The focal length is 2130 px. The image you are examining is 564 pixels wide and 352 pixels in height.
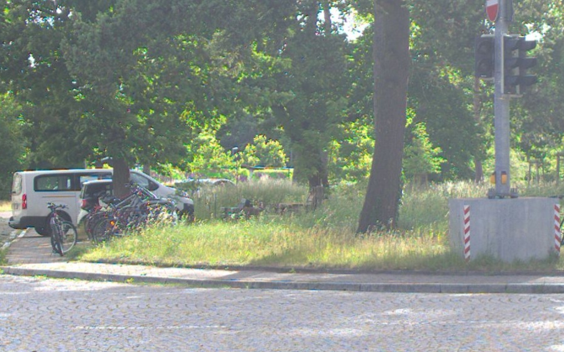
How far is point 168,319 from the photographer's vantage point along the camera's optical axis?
2212cm

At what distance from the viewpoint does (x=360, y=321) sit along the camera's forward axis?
2180 centimetres

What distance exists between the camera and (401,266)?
103 feet

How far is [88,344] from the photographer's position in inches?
745

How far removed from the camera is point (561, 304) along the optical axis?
23.9m

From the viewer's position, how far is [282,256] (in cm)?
3350

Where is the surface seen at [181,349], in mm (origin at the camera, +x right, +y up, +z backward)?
(-874, -1497, -18409)

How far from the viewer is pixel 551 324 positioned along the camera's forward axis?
2109 centimetres

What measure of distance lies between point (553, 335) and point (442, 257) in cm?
1172

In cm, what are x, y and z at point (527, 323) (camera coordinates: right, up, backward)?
(245, -147, -2130)

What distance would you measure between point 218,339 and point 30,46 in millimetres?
31113

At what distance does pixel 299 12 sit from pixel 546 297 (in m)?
10.9

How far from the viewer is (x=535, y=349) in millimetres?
18441

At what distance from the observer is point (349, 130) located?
231 feet

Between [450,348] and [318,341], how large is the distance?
1307 millimetres

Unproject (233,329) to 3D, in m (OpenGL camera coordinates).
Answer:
(-0.47, -1.49, -20.73)
